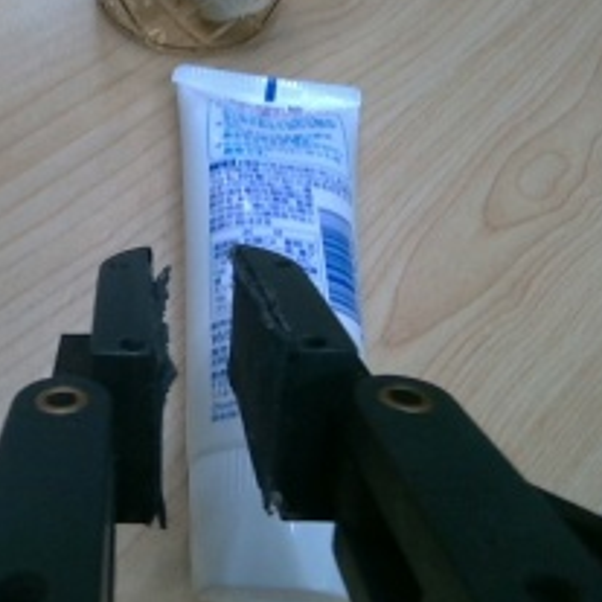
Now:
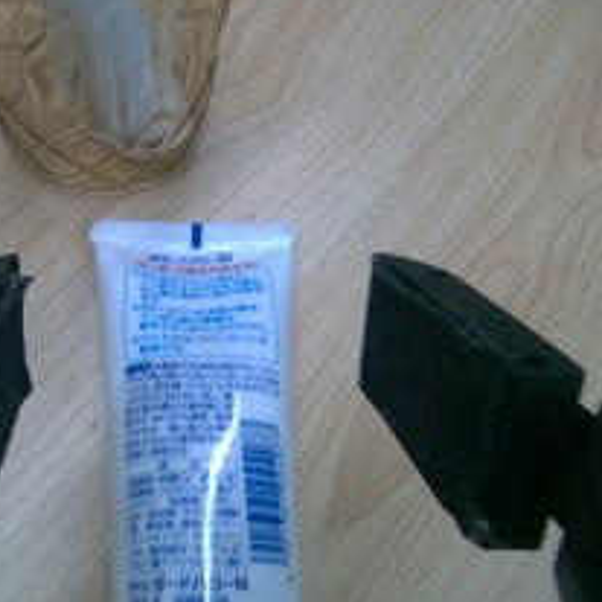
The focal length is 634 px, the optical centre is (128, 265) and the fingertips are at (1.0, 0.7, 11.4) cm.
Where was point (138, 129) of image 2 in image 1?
out of view
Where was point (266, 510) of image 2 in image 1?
[342, 276]
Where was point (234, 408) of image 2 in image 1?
[313, 199]
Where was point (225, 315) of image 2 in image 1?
[301, 138]
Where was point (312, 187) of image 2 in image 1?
[375, 73]
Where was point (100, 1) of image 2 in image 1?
out of view
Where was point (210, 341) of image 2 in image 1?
[289, 154]
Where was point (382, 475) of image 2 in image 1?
[433, 306]
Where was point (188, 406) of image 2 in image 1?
[270, 192]
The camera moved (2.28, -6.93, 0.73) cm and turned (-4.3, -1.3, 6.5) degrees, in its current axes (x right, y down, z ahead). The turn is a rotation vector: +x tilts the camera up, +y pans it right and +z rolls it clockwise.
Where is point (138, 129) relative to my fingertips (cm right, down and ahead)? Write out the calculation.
In image 1: out of view, so can't triangulate
Depth ≈ 18.1 cm
Right of the camera = (x − centre x) × depth / focal length = (138 − 128) × 18.1 / 634 = 0.3 cm
Down from the camera = (y − centre y) × depth / focal length = (129 − 265) × 18.1 / 634 = -3.9 cm
Offset = (right, down, depth) − fingertips = (0.3, -3.9, 18.1) − (1.0, 0.7, 11.4) = (-0.7, -4.6, 6.7) cm
Between the fingers? no
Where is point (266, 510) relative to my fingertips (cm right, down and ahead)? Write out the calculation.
In image 1: (342, 276)
Lens distortion: small
Without the rotation = (342, 276) rotated by (4.3, 1.3, -6.5) degrees = (356, 203)
Shift in y = 203 − 510 = -307 px
Pixels from centre = 203 − 265 = -62 px
Depth = (focal length × move down − pixels from centre × move ahead) / shift = (634 × (-6.93) − (-62) × 0.73) / (-307) = (-4393.62 − (-45.26)) / (-307) = -4348.36 / (-307) = 14.2 cm
Right of the camera = (x − centre x) × depth / focal length = (266 − 128) × 14.2 / 634 = 3.1 cm
Down from the camera = (y − centre y) × depth / focal length = (510 − 265) × 14.2 / 634 = 5.5 cm
Offset = (right, down, depth) − fingertips = (3.1, 5.5, 14.2) − (1.0, 0.7, 11.4) = (2.1, 4.8, 2.8) cm
Between the fingers? no
